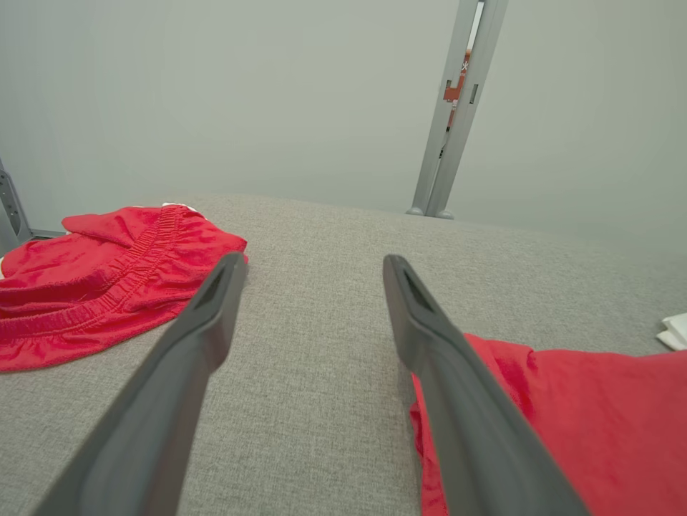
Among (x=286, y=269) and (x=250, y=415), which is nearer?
(x=250, y=415)

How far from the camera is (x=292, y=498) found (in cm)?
16.9

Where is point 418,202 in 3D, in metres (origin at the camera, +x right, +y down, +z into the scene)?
(0.161, -0.120, 0.776)

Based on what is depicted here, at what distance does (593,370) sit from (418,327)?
0.598 ft

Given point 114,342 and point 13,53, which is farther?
point 13,53

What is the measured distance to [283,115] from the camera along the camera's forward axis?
2.206ft

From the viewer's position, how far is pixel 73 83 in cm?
62.1

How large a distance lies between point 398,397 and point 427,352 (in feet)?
0.51

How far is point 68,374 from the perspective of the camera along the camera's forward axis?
0.655 ft

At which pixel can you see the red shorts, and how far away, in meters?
[95, 280], 0.232 meters

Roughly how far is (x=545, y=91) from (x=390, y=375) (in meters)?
0.66

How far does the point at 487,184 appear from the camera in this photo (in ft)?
2.47

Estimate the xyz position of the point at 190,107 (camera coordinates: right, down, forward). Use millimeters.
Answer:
(-304, -303, 658)

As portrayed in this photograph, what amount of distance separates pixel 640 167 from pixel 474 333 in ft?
2.32

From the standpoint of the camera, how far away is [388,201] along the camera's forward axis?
77.3 cm

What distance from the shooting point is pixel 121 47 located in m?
0.59

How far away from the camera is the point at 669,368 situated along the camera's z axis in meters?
0.22

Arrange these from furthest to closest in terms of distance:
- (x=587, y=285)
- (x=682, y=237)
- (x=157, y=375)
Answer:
(x=682, y=237), (x=587, y=285), (x=157, y=375)
